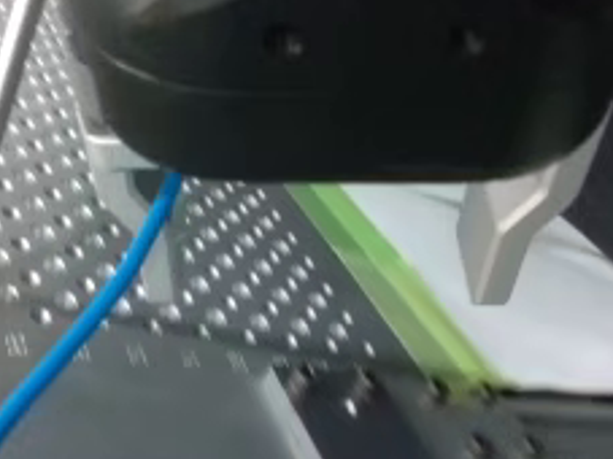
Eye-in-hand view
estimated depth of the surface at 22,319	0.26 m
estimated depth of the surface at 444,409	0.33 m
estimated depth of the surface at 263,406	0.28 m
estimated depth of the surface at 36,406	0.23 m
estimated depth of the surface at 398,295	0.40 m
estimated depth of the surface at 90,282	0.29 m
